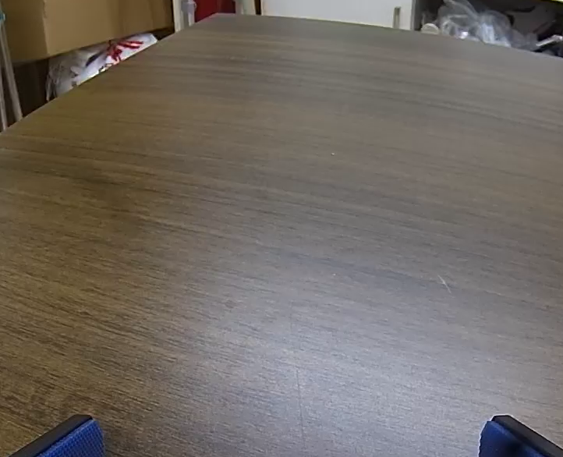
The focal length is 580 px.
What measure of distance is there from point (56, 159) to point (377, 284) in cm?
19.5

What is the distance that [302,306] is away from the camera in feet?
0.663

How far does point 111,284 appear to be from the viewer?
0.214 metres

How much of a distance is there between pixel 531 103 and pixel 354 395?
294mm

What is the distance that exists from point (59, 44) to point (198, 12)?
1.620 ft

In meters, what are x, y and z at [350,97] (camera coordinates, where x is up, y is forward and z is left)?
(0.085, 0.371, -0.044)

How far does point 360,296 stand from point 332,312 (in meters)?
0.013

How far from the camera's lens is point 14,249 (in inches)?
9.24

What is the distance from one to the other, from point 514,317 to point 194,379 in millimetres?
113

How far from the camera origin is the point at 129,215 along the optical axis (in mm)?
254

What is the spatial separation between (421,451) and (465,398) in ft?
0.083

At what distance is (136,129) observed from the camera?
33.6 centimetres

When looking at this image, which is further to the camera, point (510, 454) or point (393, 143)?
point (393, 143)

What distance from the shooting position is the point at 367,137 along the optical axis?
320 mm

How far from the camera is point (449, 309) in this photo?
0.655ft

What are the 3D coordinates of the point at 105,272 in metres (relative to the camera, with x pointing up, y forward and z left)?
(-0.016, 0.220, 0.069)

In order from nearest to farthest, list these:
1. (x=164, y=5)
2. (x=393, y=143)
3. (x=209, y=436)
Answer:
(x=209, y=436) → (x=393, y=143) → (x=164, y=5)

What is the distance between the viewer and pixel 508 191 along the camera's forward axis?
271mm

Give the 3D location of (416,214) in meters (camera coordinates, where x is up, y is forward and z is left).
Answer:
(0.006, 0.251, -0.059)

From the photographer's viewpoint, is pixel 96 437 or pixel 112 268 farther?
pixel 112 268

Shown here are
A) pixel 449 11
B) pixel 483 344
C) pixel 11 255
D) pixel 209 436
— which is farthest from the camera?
pixel 449 11

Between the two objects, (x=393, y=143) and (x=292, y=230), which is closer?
(x=292, y=230)

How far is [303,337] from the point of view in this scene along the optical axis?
189 millimetres
